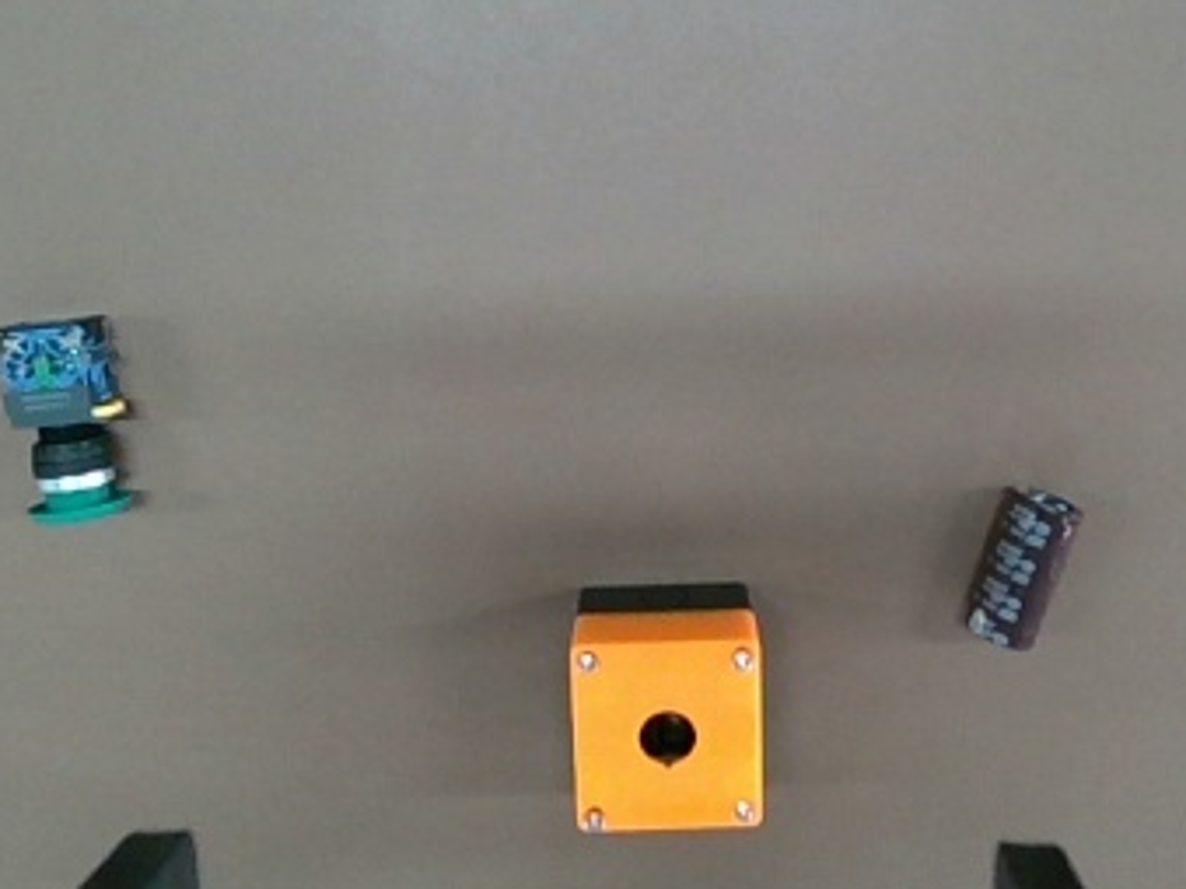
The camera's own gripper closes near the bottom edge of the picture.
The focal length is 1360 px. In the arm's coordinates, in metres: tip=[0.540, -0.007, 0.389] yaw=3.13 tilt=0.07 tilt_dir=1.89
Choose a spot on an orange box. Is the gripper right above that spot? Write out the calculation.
Orange box: pixel (669, 743)
Where the gripper would land: (640, 358)
Offset right in the picture: about 0.010 m
Offset up in the picture: about -0.147 m
Picture right, in the arm's axes = (cos(yaw), sin(yaw)) = (cos(3.13), sin(3.13)) = (-1.000, 0.012)
Picture up, in the arm's axes = (-sin(yaw), cos(yaw)) = (-0.012, -1.000)
Move = offset right * picture right + offset up * picture up = 0.010 * (-1.000, 0.012) + (-0.147) * (-0.012, -1.000) = (-0.008, 0.147) m
Target = tip + move = (0.540, -0.007) + (-0.008, 0.147) = (0.532, 0.140) m
Length of the move = sqrt((-0.008)^2 + 0.147^2) = 0.147 m
Lined up (within 0.02 m)? 0.147 >= 0.02, so no
